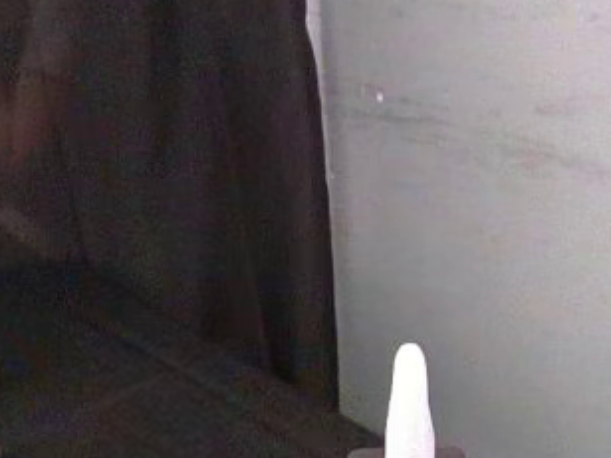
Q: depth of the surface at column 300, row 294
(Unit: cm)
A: The depth is 103.4 centimetres.
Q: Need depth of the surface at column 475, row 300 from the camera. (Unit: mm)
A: About 894 millimetres.
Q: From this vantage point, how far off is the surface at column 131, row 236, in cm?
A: Estimated at 98.9 centimetres.
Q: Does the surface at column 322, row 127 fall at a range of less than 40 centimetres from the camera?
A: No.
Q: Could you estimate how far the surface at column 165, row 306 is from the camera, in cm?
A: 103.2 centimetres or so.
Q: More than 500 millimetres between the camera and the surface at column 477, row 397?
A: Yes.
